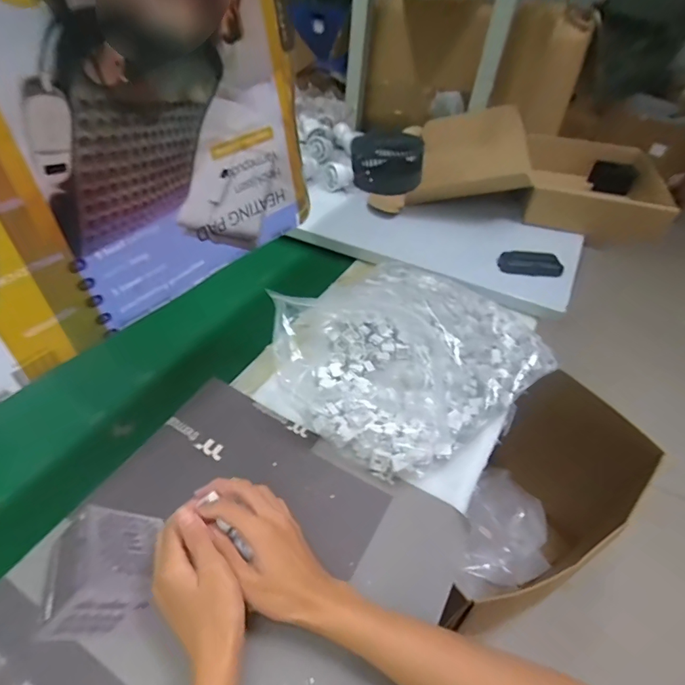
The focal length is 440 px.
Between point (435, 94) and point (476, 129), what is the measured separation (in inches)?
5.78

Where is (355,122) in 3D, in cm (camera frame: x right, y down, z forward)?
(3.8, -62.5, 124.3)

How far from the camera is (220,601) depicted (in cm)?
35.0

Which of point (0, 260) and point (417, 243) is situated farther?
point (417, 243)

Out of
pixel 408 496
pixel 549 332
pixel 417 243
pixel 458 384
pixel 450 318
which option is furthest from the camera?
pixel 549 332

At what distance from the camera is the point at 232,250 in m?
0.401

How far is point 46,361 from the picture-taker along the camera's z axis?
29.9cm

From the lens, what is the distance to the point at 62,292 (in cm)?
29.0

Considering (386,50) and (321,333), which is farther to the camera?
(386,50)

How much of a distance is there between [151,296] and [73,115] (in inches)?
5.19

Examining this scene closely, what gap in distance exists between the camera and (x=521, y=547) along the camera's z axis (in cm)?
116.5

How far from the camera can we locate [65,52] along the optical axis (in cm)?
24.4

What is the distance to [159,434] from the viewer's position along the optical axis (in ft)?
1.733

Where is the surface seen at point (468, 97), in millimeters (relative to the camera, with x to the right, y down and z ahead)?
(323, -626, 1119)

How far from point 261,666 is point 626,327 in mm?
973

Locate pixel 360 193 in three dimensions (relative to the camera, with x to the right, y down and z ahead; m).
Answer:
(0.040, -0.328, 0.966)

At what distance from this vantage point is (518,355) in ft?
1.991

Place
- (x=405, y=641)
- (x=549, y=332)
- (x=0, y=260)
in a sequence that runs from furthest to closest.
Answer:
(x=549, y=332)
(x=405, y=641)
(x=0, y=260)

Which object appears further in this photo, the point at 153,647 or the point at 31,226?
the point at 153,647

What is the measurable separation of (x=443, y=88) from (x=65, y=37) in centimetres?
109.0

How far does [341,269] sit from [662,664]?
1285 millimetres

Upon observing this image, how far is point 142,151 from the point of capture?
0.302 meters

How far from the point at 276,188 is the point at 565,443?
0.954 metres
